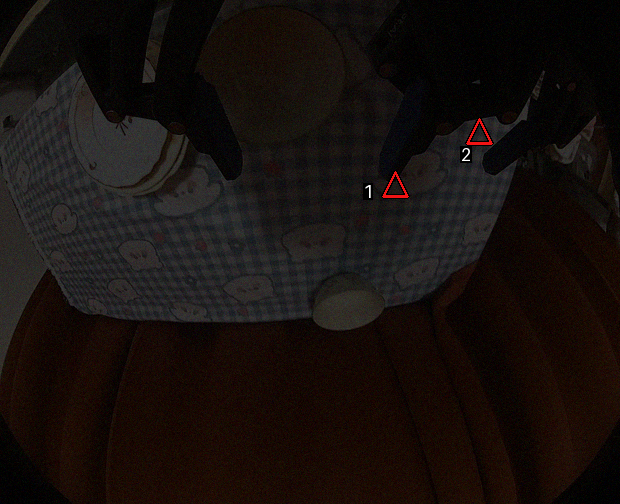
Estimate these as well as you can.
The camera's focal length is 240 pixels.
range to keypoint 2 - 0.269 m.
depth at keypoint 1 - 0.325 m.
